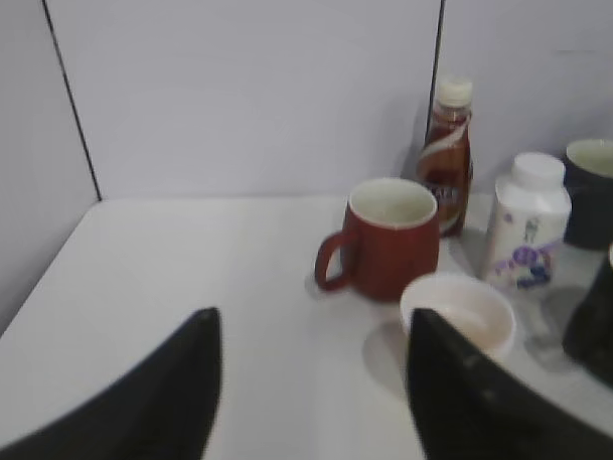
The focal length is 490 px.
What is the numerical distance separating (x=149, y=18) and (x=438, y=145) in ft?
1.056

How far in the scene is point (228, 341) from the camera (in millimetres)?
421

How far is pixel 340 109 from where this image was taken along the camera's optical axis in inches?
22.11

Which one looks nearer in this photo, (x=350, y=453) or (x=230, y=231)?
(x=350, y=453)

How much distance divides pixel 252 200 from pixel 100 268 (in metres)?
0.191

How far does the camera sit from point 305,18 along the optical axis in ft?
1.654

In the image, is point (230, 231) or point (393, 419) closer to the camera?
point (393, 419)

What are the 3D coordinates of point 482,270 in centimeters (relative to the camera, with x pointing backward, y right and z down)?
(-47.3, 16.6, 3.8)

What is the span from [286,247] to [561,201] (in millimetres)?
262

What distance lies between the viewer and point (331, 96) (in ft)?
1.814

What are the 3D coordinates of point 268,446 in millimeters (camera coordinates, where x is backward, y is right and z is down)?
(-342, -26, 146)

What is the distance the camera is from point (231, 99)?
1.812 ft

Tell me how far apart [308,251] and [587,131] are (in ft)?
1.167

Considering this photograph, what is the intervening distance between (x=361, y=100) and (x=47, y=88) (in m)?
0.335

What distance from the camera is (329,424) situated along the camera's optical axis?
0.355m

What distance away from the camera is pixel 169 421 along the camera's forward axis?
83 millimetres

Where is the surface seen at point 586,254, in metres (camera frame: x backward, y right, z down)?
(-0.508, 0.282, 0.024)

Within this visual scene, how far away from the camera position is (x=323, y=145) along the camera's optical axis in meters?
0.587

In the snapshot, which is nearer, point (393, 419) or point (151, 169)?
point (393, 419)

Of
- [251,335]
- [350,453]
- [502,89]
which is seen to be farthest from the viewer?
[502,89]

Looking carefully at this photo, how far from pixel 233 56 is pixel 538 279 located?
373 millimetres

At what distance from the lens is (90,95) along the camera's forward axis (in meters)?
0.549

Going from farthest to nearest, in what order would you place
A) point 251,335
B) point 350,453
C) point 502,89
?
1. point 502,89
2. point 251,335
3. point 350,453
